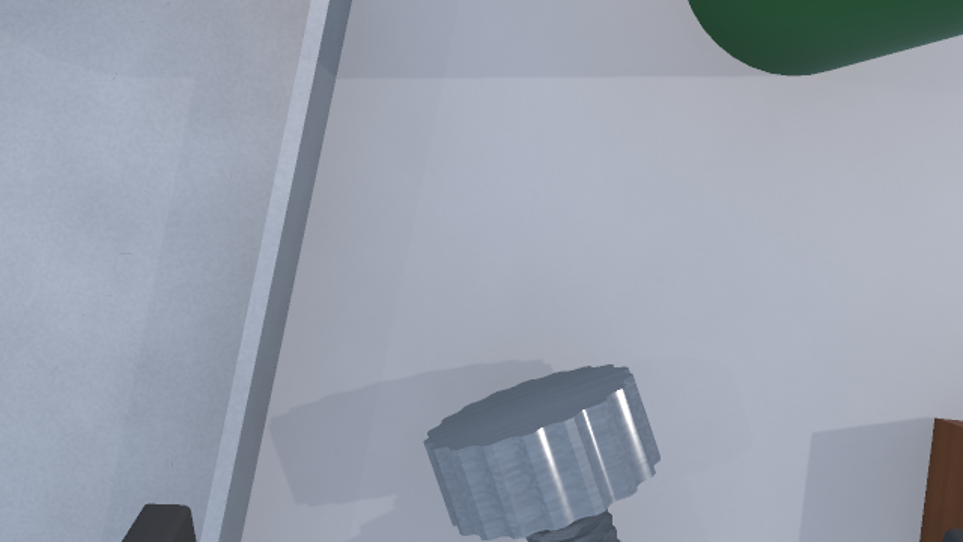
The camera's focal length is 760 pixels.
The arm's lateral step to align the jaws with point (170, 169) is 7.2 cm left.
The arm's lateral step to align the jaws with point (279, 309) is 4.9 cm left.
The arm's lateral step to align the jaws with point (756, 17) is 3.5 cm right.
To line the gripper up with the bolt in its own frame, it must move 0.2 cm up.
